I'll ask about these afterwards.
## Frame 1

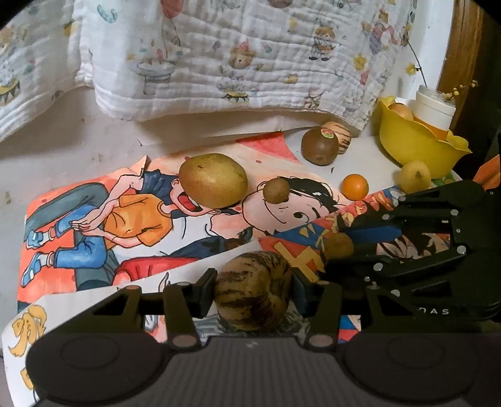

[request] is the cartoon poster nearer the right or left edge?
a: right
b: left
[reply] b
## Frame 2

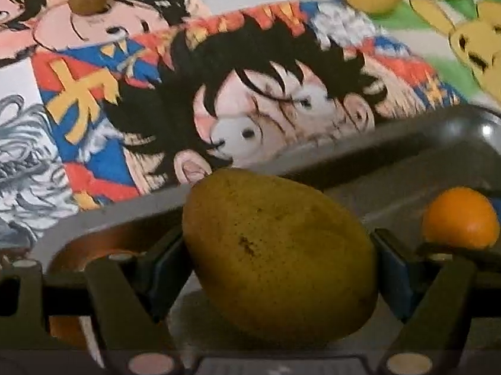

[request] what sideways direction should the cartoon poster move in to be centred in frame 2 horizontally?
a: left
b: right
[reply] b
